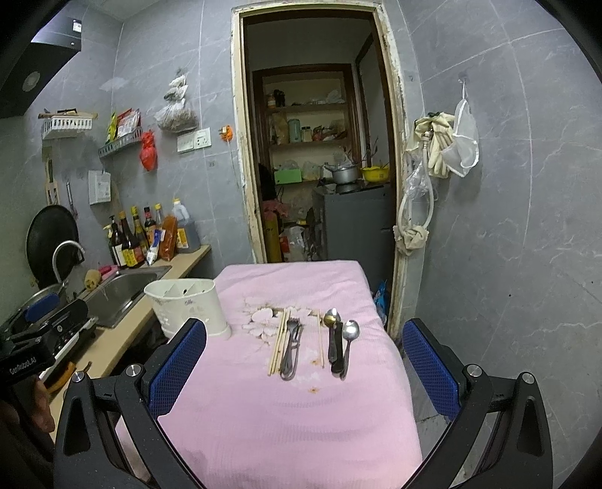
How far off is the white slotted utensil holder near [188, 307] from whoever took this picture?
approx. 410 mm
How far away from the viewer does the single chopstick near [320, 344] sit?
approx. 417 mm
Out of the silver spoon near [349, 344] and the pink cloth-covered table near [290, 414], which is closer in?
the pink cloth-covered table
Need depth of the dark fork near [288, 355] from the camera.
approx. 395 mm
I want to know how far the spot at pixel [322, 147] is from the camera.
approx. 2113 mm
Tell me which of the spot at pixel [419, 115] and the spot at pixel [348, 169] is more distant from the lens.
the spot at pixel [348, 169]
For this image, is the camera closer to the spot at pixel [499, 210] or not, when compared with the spot at pixel [464, 213]? Reply YES or NO.
YES
How far off is the spot at pixel [426, 416] from whoever took this picture?
approx. 759 mm
